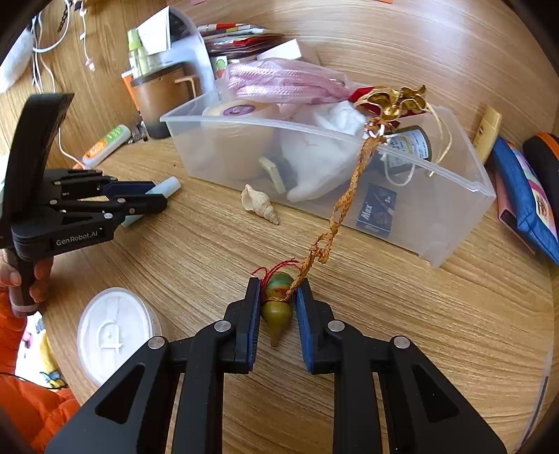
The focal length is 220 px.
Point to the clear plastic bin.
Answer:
[454, 217]

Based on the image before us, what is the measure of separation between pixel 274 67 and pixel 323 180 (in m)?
0.088

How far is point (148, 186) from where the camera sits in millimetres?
188

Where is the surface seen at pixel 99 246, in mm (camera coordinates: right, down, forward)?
(-178, 15, 164)

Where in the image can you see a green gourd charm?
[277,307]

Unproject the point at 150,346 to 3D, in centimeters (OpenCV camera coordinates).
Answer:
(-4.5, 4.2, 6.1)

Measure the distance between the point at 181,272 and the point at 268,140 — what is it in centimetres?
11.0

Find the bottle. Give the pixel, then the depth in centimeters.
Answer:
(164,186), 18.8 centimeters

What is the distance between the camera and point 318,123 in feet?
0.471

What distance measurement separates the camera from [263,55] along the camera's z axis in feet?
0.792

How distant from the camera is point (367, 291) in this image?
5.00 inches

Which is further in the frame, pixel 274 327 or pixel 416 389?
pixel 274 327

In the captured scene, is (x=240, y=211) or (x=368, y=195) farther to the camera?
(x=240, y=211)

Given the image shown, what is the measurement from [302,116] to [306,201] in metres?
0.069

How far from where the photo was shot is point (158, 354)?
0.189 ft

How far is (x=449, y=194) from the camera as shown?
8.7cm

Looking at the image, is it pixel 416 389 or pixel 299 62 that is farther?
pixel 299 62

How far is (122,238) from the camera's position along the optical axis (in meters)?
0.168

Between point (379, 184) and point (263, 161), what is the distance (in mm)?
80

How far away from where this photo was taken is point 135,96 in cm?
23.4
